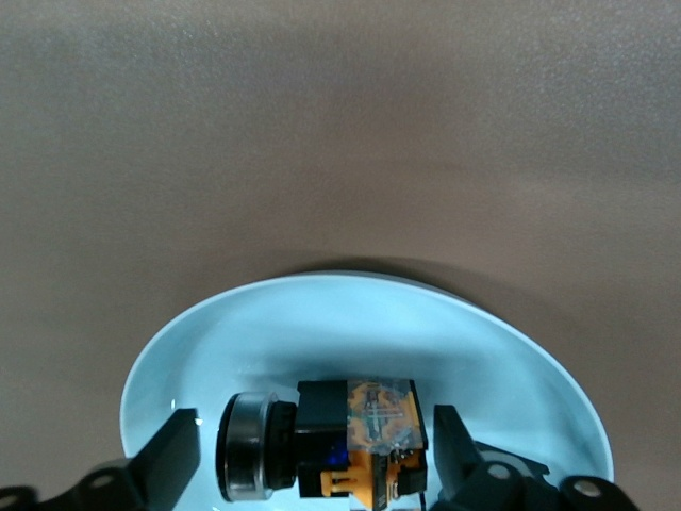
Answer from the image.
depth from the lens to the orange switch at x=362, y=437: 0.129 meters
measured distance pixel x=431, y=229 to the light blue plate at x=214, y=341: 0.091 meters
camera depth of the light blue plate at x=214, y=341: 0.156 meters
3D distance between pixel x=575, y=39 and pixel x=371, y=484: 0.137 meters
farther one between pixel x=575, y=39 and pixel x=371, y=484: pixel x=371, y=484
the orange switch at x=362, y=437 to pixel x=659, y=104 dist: 0.124 meters
